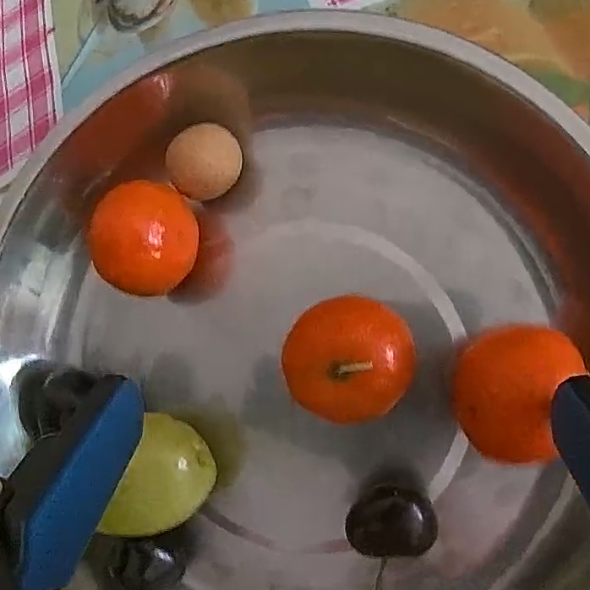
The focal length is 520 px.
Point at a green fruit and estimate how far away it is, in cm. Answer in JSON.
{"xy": [169, 472], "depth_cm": 13.4}
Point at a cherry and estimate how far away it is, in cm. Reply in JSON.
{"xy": [390, 518], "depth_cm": 13.2}
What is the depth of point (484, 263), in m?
0.160
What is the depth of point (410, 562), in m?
0.146
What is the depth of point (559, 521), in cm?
13.6
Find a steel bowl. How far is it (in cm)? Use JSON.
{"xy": [346, 21], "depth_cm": 14.8}
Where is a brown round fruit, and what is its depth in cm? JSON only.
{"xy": [203, 161], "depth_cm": 15.9}
